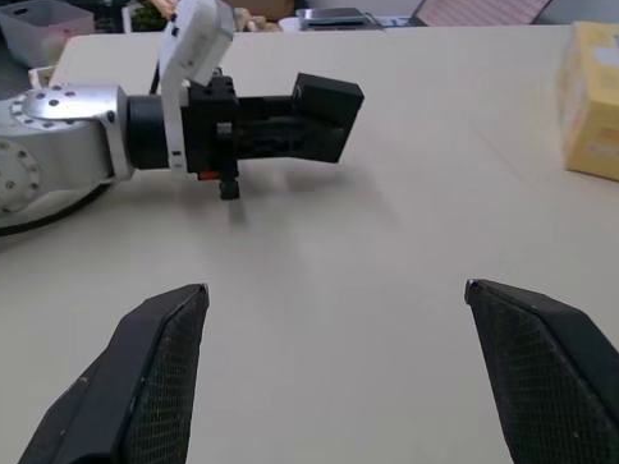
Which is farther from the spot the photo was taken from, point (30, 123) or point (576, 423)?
It's point (30, 123).
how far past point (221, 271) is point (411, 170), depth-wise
Point (411, 170) sits 10.2 cm further back.
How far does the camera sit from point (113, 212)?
Close to 32.7 cm.
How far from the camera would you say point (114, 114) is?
It's 30.2 cm away.
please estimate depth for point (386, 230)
Maybe 33.3 cm.
